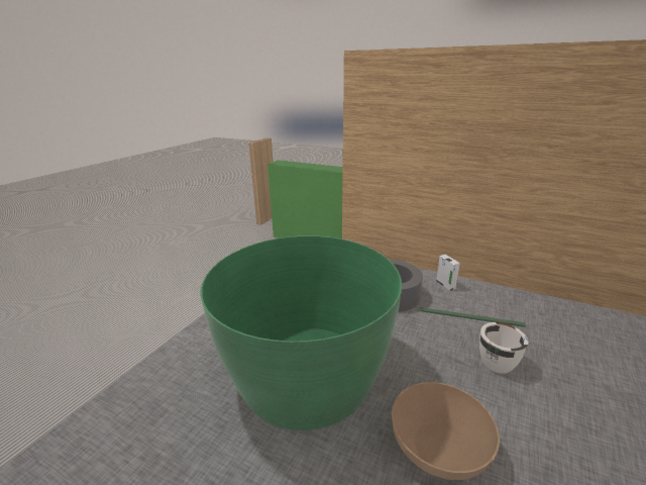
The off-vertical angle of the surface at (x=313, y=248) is 3°.
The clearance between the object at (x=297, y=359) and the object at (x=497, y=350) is 14 cm.
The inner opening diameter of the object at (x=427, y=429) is 11 cm.
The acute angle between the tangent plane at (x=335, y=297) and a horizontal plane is 77°.
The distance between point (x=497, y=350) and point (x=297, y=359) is 30 cm.
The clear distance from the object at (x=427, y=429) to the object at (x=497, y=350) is 9 cm.
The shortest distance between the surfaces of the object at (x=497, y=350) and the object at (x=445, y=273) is 16 cm.
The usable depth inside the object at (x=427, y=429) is 4 cm.
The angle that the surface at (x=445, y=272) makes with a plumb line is 0°.
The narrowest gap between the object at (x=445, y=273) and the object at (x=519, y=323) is 8 cm.
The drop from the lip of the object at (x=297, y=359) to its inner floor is 16 cm.
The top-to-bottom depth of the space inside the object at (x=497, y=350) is 4 cm.
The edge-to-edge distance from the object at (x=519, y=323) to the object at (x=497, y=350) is 8 cm.
